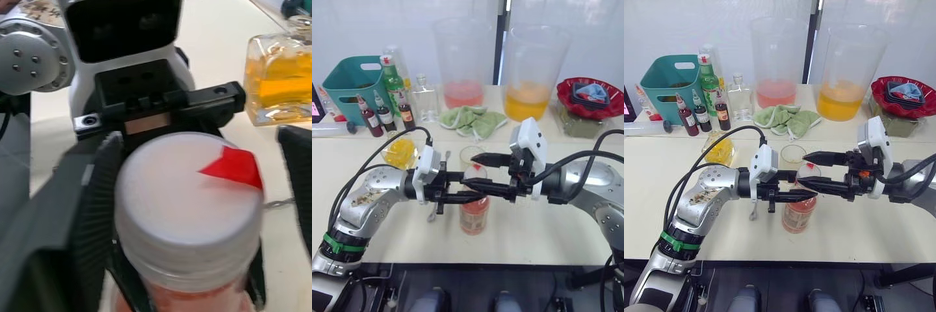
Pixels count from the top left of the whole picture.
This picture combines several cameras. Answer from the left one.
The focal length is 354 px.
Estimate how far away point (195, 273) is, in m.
0.09
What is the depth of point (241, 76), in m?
0.47
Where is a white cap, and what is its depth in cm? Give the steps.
Location: (188, 197)
Opposite edges: (184, 290), (193, 133)
Apparent size = √((193 − 184)² + (290 − 133)²) = 157 px
Actual size ≈ 4.3 cm
Distance = focal length × actual size ÷ apparent size = 354 × 4.3 ÷ 157 = 9.7 cm
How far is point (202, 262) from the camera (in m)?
0.09
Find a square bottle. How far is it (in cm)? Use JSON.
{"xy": [292, 81], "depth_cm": 37.1}
